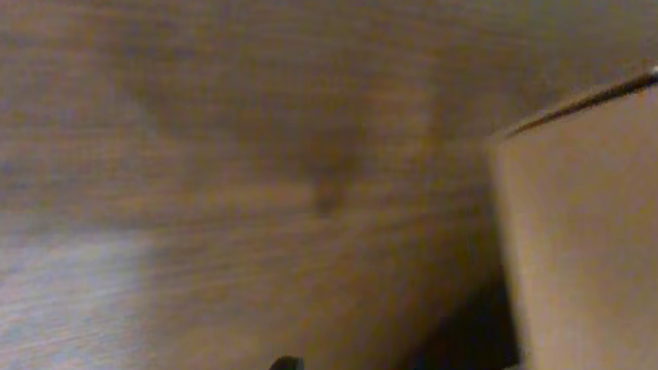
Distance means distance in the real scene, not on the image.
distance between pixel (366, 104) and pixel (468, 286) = 0.090 m
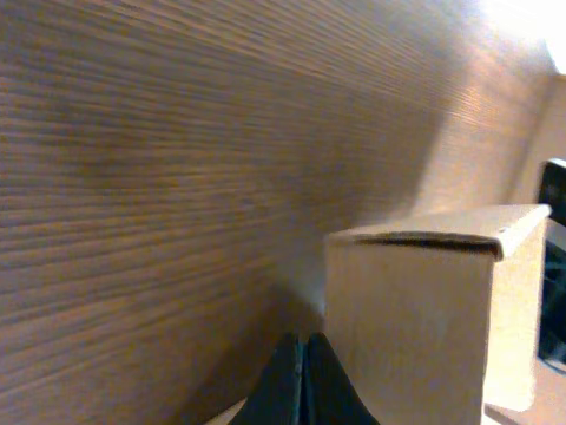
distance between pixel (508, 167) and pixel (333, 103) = 0.602 m
